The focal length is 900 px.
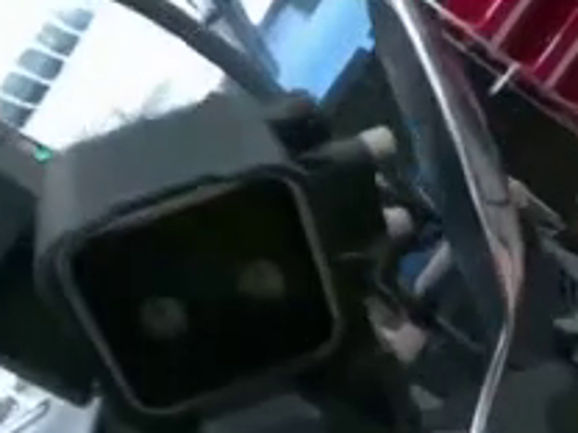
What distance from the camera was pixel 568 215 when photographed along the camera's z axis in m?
4.024

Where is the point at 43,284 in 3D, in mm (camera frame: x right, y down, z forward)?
(-43, 12, 164)

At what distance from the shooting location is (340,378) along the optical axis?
0.571 feet

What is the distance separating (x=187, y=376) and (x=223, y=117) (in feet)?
0.163

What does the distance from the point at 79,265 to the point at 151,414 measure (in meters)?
0.033

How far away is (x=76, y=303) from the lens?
0.161 m

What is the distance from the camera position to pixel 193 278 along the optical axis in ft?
0.538

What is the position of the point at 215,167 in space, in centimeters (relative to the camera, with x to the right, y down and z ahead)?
(-1.2, -0.8, 16.2)

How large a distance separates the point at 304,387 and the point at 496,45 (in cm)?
373.4

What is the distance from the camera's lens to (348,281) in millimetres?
172

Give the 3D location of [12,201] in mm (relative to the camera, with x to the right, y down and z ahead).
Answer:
(-61, -3, 210)

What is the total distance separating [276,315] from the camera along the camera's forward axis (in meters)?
0.169

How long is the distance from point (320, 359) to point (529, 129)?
3939mm

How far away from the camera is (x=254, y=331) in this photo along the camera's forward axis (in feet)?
0.554

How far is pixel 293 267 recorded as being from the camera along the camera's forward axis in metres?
0.165

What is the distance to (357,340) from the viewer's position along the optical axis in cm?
17.4
